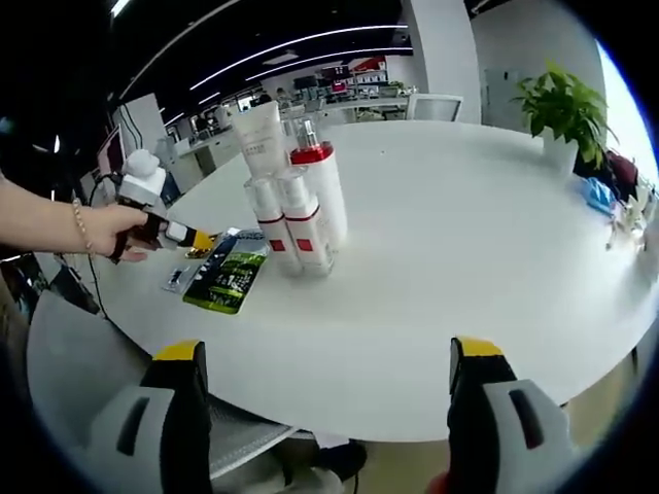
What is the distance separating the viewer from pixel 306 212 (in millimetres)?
186

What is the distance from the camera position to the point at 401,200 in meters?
0.332

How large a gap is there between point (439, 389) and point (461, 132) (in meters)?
0.893

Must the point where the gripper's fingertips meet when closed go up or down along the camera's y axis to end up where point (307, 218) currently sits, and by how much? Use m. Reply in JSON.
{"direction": "up", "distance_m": 0.080}

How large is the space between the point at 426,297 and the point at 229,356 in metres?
0.205

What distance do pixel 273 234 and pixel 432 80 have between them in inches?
105.87

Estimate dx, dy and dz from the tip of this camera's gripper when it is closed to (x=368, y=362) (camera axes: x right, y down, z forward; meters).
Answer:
(0.022, 0.040, 0.030)

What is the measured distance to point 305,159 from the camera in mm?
196

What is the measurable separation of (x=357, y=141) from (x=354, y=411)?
0.724m

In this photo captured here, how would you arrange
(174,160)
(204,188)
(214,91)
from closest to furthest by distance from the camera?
(204,188) < (174,160) < (214,91)

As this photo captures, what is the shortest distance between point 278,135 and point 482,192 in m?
0.347

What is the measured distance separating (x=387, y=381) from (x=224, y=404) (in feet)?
0.472

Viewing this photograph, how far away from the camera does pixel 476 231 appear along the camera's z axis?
0.798 ft

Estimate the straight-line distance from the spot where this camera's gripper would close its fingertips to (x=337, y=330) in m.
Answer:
0.063

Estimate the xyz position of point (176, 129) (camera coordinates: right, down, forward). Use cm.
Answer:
(-392.3, -306.7, 400.5)

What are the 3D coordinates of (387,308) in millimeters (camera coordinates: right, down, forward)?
(57, 58, 194)

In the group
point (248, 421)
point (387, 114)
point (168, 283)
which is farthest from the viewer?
point (387, 114)

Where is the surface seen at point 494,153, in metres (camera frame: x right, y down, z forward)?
(0.492, -0.273, 0.451)

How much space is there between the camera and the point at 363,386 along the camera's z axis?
0.143 m

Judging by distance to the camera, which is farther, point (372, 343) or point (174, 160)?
point (174, 160)

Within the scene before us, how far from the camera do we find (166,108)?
11.134 ft

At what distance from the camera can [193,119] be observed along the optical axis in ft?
13.234

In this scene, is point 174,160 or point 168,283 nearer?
point 168,283

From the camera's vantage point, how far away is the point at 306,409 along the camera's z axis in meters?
0.135

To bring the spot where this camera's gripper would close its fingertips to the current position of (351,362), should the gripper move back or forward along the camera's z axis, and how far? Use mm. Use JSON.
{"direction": "forward", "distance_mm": 33}

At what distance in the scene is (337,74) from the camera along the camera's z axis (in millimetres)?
3713

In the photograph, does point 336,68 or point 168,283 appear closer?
point 168,283
